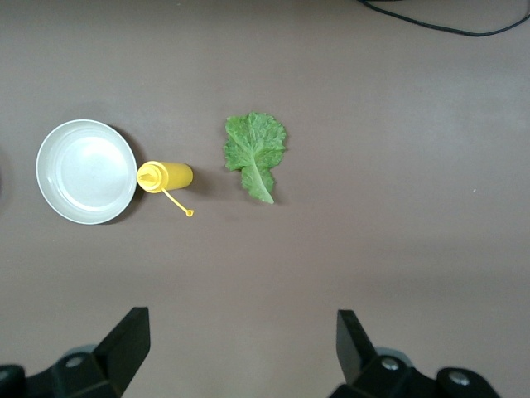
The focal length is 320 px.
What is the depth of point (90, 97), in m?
0.615
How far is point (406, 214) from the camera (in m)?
0.602
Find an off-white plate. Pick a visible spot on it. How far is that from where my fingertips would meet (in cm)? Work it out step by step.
Where the fingertips would meet: at (245, 317), depth ~ 16.4 cm
Off-white plate: at (85, 161), depth ~ 62.1 cm
Forward = object depth - fingertip depth = 62.1 - 16.4 = 45.7 cm
Right of the fingertips ~ -34.3 cm
Down from the fingertips ~ -13.6 cm
Total distance = sqrt(forward**2 + right**2 + down**2) = sqrt(45.7**2 + (-34.3)**2 + (-13.6)**2) = 58.7 cm
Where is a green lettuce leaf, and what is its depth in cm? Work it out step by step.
Pixel: (254, 148)
Edge pixels: (244, 187), (260, 113)
Size in pixels = sqrt((260 - 244)**2 + (187 - 113)**2) = 76 px
True size ~ 13.9 cm
Distance = focal length * true size / size in pixels = 320 * 13.9 / 76 = 58.5 cm
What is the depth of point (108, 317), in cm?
66.0
